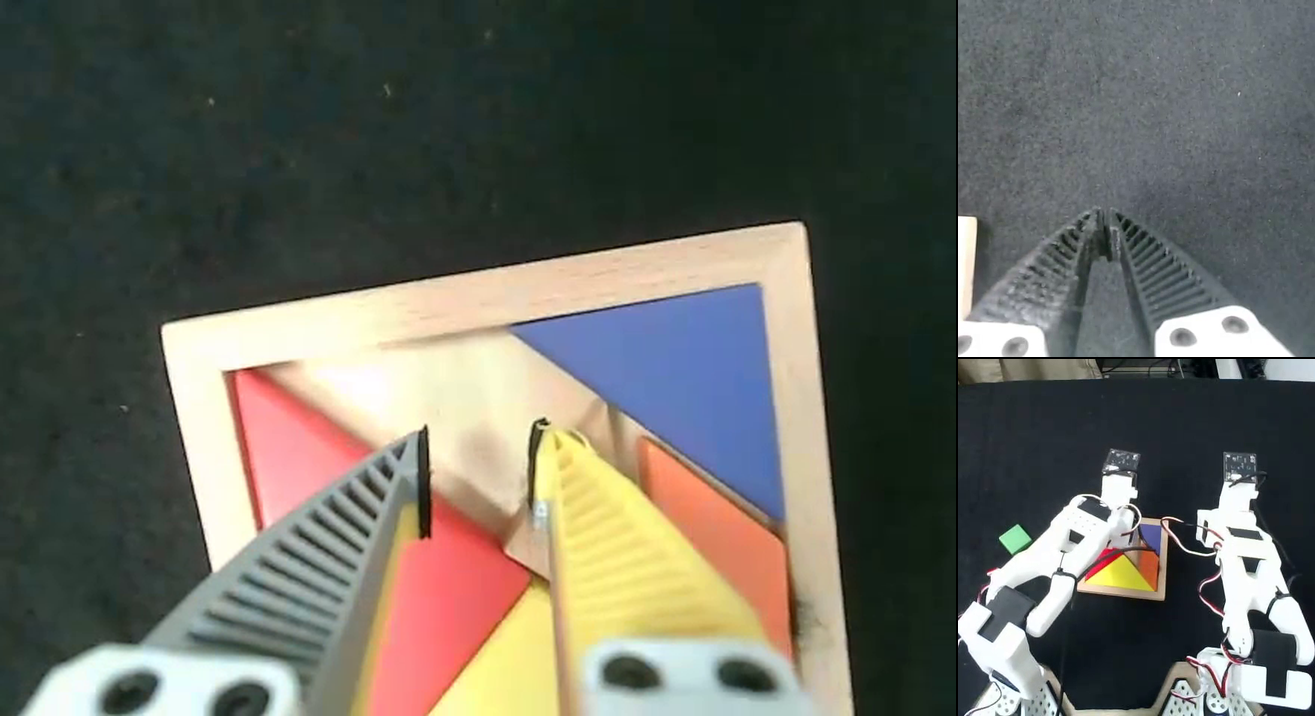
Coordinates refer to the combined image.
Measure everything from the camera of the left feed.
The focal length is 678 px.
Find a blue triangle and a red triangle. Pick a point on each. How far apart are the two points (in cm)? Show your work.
Blue triangle: pixel (671, 367), depth ~ 13.3 cm
Red triangle: pixel (448, 605), depth ~ 13.7 cm
Gap across the image ~ 6.5 cm
Depth gap = 13.7 - 13.3 = 0.4 cm
Total distance = sqrt(gap across the image**2 + depth gap**2) = sqrt(6.5**2 + 0.4**2) = 6.5 cm
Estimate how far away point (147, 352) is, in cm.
13.0
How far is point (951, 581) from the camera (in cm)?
14.6
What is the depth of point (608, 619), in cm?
8.6
